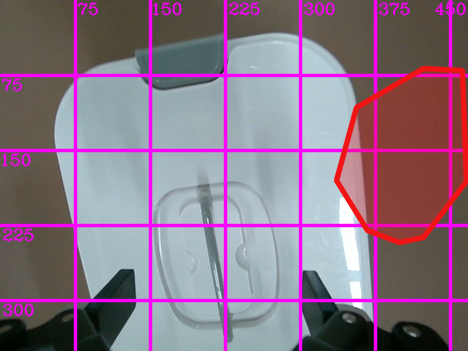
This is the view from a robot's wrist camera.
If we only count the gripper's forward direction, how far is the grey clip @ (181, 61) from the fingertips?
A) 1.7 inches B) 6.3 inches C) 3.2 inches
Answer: A
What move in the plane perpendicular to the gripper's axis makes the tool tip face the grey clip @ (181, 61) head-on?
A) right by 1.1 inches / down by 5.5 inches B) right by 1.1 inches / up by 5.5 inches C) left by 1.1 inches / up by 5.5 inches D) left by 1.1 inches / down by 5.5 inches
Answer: C
